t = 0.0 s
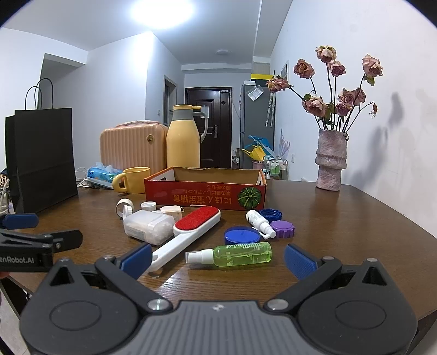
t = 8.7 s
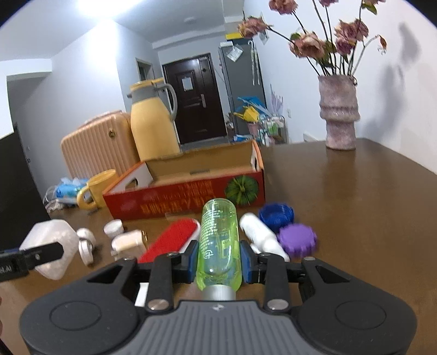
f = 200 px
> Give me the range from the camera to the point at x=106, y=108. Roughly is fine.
8 feet.
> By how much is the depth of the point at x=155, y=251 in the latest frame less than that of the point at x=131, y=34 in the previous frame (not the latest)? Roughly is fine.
7 feet.
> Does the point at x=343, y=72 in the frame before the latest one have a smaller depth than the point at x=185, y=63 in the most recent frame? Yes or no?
Yes.
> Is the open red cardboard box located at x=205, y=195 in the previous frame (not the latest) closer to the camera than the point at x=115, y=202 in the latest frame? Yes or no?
No.
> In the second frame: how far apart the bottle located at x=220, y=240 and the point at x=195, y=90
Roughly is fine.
16 feet.
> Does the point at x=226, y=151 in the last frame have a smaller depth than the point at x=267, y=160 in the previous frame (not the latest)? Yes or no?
Yes.
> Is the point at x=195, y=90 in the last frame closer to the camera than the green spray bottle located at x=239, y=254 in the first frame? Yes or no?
No.
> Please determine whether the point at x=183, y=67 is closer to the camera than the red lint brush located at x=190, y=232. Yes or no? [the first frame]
No.
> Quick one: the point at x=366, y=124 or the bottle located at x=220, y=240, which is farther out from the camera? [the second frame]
The point at x=366, y=124.
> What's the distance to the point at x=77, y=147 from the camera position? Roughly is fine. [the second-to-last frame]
10 feet.
